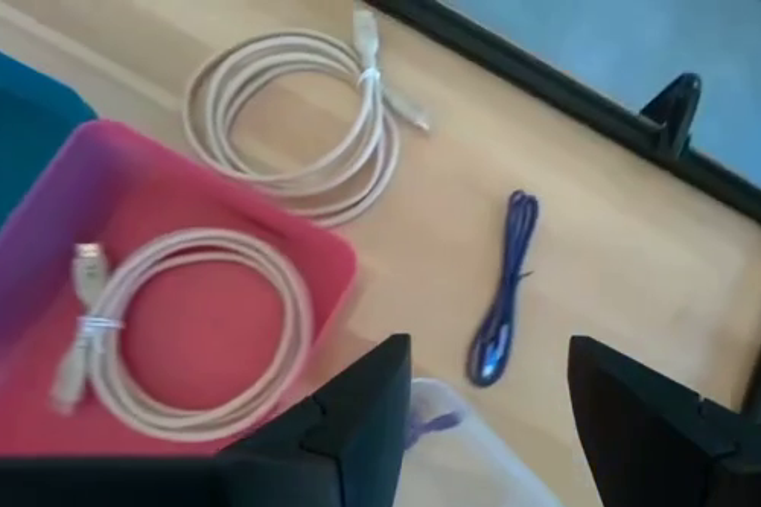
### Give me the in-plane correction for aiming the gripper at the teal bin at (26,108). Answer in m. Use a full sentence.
Centering the claw on the teal bin at (26,108) means moving it 0.312 meters to the left and 0.041 meters up.

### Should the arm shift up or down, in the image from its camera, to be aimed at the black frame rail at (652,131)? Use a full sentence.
In the wrist camera image, pointing straight at the black frame rail at (652,131) requires the gripper to move up.

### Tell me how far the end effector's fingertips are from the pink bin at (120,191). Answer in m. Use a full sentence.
The pink bin at (120,191) is located 0.345 meters from the end effector's fingertips.

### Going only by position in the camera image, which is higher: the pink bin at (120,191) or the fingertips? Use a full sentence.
In the camera image, the pink bin at (120,191) appears higher than the fingertips.

